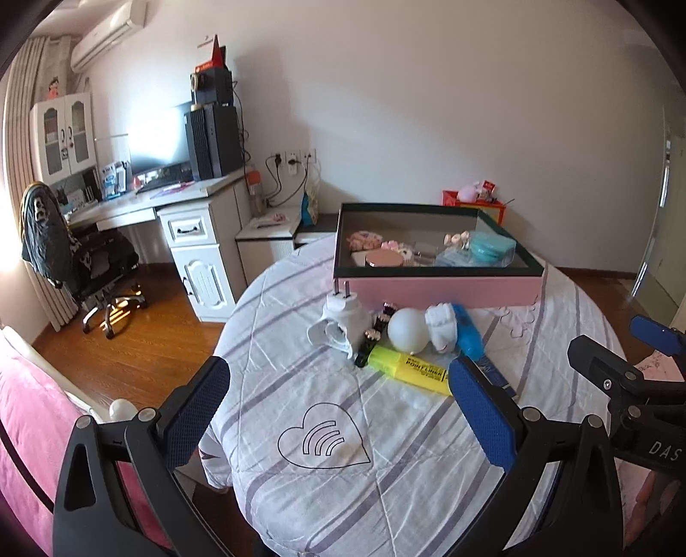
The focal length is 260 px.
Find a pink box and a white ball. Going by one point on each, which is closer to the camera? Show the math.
Pink box: pixel (432, 287), depth ≈ 28.9 cm
White ball: pixel (406, 330), depth ≈ 23.6 cm
Compare the depths: 23.6 < 28.9
Answer: white ball
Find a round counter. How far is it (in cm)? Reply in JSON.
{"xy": [326, 505], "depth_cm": 13.1}
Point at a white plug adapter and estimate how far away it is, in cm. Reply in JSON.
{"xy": [344, 321], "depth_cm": 24.0}
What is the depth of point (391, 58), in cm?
100.2
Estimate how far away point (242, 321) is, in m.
0.29
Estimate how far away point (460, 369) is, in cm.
9.5
